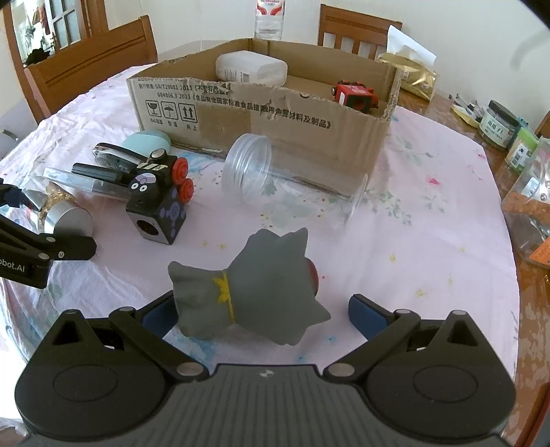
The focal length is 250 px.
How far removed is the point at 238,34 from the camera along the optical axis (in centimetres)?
109.8

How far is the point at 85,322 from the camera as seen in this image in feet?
0.222

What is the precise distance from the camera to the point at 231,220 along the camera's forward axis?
18.7cm

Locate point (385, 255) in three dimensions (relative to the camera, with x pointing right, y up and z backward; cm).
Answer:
(8.6, -1.5, -17.0)

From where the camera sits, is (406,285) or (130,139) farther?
(130,139)

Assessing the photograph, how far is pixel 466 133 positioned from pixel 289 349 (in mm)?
462

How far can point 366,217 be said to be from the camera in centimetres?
19.1

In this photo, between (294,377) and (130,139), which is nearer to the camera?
(294,377)

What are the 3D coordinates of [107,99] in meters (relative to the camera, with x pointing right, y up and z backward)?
(-0.278, 0.237, -0.335)

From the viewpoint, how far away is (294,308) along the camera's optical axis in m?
0.114

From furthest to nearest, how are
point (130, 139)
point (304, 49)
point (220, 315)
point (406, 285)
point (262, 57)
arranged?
point (304, 49), point (262, 57), point (130, 139), point (406, 285), point (220, 315)

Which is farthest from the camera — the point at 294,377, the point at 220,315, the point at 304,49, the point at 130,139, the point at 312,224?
the point at 304,49

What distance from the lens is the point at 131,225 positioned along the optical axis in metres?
0.182

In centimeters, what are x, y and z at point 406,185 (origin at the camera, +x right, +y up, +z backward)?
(13.4, 4.8, -21.8)

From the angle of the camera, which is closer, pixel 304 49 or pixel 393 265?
pixel 393 265

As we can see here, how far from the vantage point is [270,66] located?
0.275 metres

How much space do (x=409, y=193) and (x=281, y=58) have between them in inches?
11.73

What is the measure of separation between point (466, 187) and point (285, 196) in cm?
21.9

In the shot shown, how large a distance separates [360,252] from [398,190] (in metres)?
0.087

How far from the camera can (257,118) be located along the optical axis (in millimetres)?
177

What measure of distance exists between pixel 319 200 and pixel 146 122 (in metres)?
0.197

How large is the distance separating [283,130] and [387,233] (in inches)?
4.33

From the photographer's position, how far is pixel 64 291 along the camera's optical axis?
0.144 m
